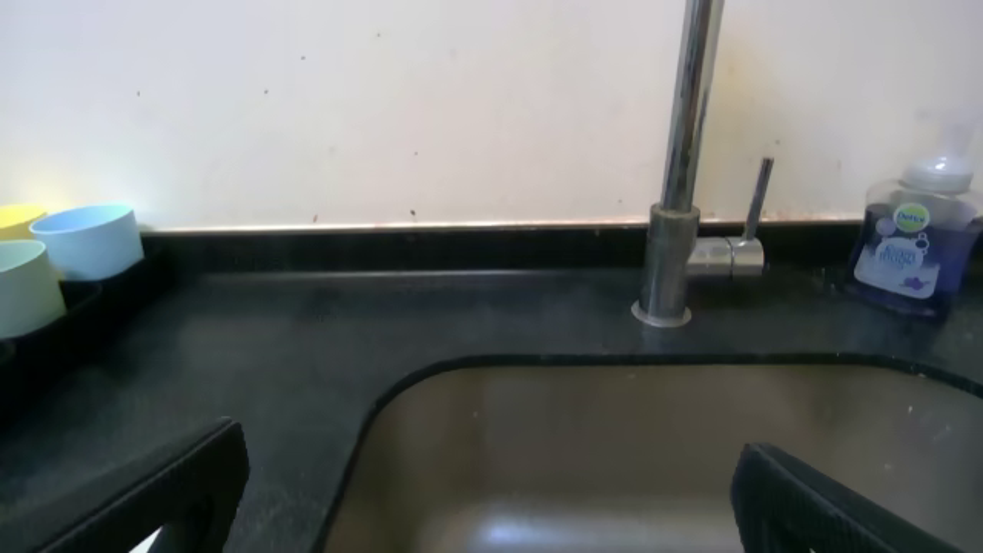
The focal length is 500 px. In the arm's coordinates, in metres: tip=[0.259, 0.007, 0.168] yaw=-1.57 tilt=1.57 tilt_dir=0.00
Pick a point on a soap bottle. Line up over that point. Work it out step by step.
Soap bottle: at (914, 237)
Spot straight below the gripper: below the image
Gap right in the image: about 0.316 m
Gap up in the image: about 0.292 m
Image right, in the arm's axes = (cos(yaw), sin(yaw)) = (cos(-1.57), sin(-1.57)) = (0.001, -1.000)
Image up, in the arm's axes = (-sin(yaw), cos(yaw)) = (1.000, 0.001)
Move = gap right * image right + gap up * image up = 0.316 * (0.001, -1.000) + 0.292 * (1.000, 0.001) = (0.292, -0.316) m
New position = tip + move = (0.259, 0.007) + (0.292, -0.316) = (0.551, -0.309) m
Distance to move = sqrt(0.292^2 + (-0.316)^2) = 0.430 m
Already lined up (within 0.02 m)? 0.430 >= 0.02, so no
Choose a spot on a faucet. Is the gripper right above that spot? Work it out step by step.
Faucet: at (684, 171)
Spot straight below the gripper: below the image
Gap right in the image: about 0.130 m
Gap up in the image: about 0.281 m
Image right, in the arm's axes = (cos(yaw), sin(yaw)) = (cos(-1.57), sin(-1.57)) = (0.001, -1.000)
Image up, in the arm's axes = (-sin(yaw), cos(yaw)) = (1.000, 0.001)
Move = gap right * image right + gap up * image up = 0.130 * (0.001, -1.000) + 0.281 * (1.000, 0.001) = (0.281, -0.130) m
New position = tip + move = (0.259, 0.007) + (0.281, -0.130) = (0.540, -0.123) m
Distance to move = sqrt(0.281^2 + (-0.130)^2) = 0.310 m
Lined up (within 0.02 m)? 0.310 >= 0.02, so no
